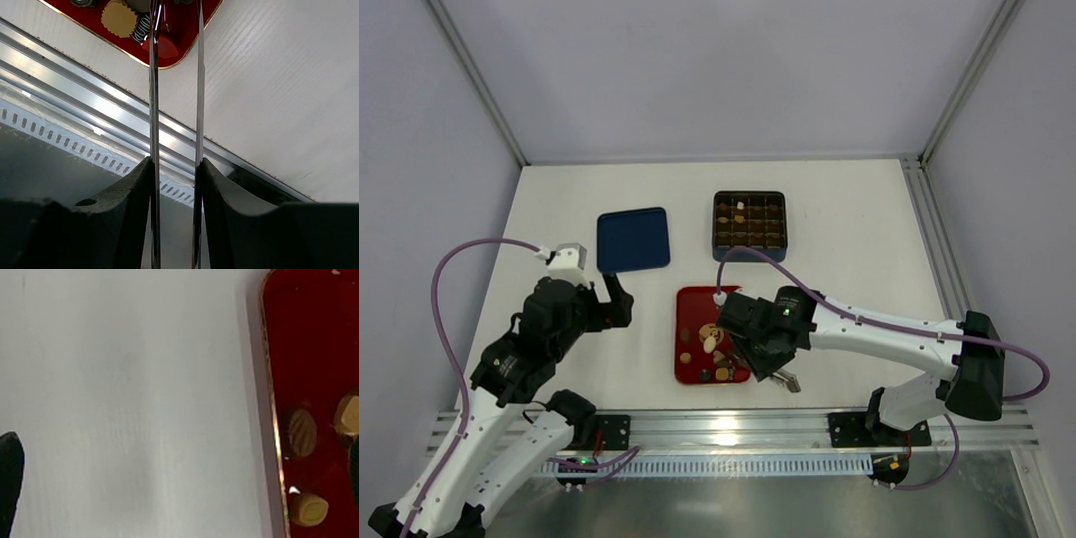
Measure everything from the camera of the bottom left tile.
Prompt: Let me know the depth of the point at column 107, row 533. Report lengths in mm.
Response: 343 mm

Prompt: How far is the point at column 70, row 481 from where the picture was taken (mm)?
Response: 341 mm

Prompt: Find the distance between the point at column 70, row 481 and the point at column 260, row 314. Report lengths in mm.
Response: 166 mm

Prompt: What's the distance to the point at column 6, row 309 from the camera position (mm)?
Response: 344 mm

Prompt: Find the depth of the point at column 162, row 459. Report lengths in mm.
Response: 355 mm

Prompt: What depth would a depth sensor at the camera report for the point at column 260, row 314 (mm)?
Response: 362 mm

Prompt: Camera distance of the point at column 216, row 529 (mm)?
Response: 357 mm

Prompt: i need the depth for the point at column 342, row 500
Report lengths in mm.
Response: 376 mm

